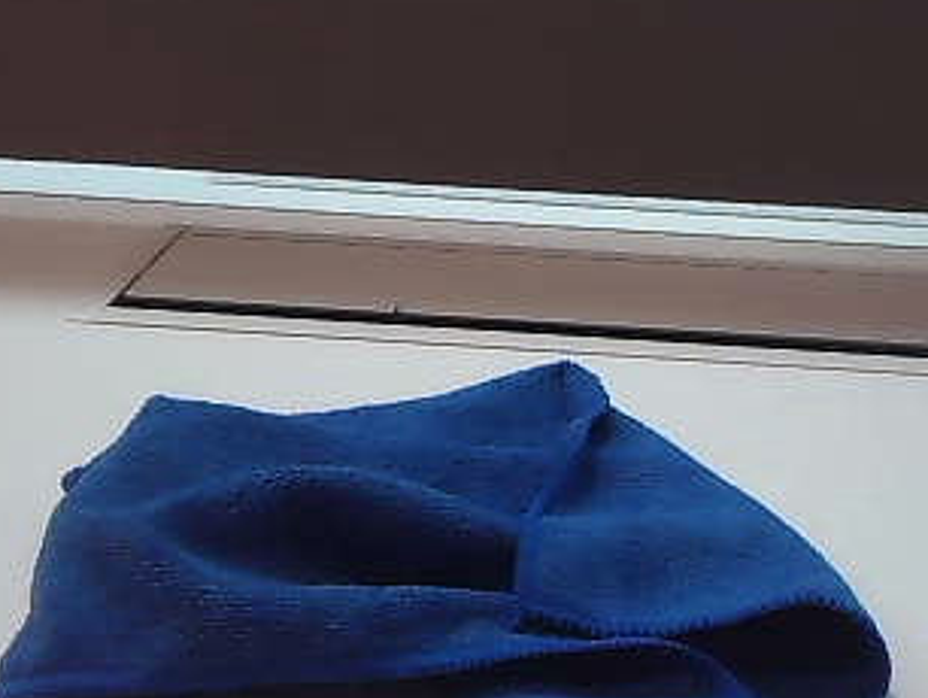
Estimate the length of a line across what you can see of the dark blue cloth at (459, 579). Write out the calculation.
Physical span ≈ 22.6 cm
Edges: (64, 497), (887, 669)
Span in pixels = sqrt((887 - 64)^2 + (669 - 497)^2) = 841 px
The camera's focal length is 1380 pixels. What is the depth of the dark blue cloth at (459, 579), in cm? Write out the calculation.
Depth = focal length * physical span / span in pixels = 1380 * 22.6 / 841 = 37.1 cm
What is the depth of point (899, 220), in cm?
69.0
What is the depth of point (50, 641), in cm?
34.2
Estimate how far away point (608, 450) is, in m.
0.45
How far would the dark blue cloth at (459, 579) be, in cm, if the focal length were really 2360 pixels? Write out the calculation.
Depth = focal length * physical span / span in pixels = 2360 * 22.6 / 841 = 63.4 cm
